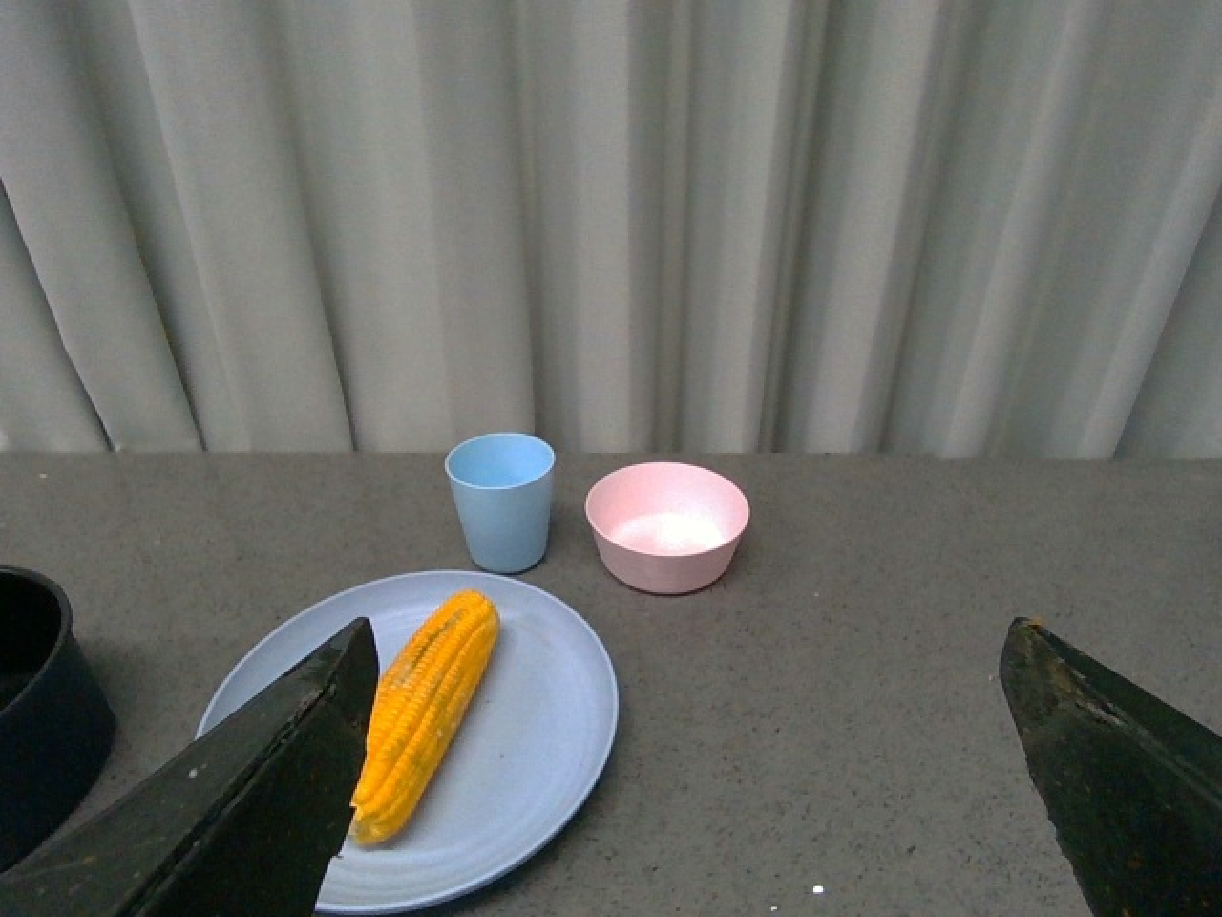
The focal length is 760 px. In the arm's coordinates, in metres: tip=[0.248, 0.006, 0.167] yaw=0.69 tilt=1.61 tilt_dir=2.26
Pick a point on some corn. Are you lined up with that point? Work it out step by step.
Corn: pixel (426, 688)
Where the gripper would land, going straight down: below the picture
Offset right in the picture ≈ -0.109 m
Offset up in the picture ≈ 0.218 m
Picture right, in the arm's axes = (cos(yaw), sin(yaw)) = (cos(0.69), sin(0.69)) = (0.771, 0.637)
Picture up, in the arm's axes = (-sin(yaw), cos(yaw)) = (-0.637, 0.771)
Move = offset right × picture right + offset up × picture up = -0.109 × (0.771, 0.637) + 0.218 × (-0.637, 0.771) = (-0.223, 0.099) m
Target = tip + move = (0.248, 0.006) + (-0.223, 0.099) = (0.025, 0.105) m
Distance to move = √((-0.223)² + 0.099²) = 0.244 m
Lined up (within 0.02 m)? 0.244 ≥ 0.02, so no
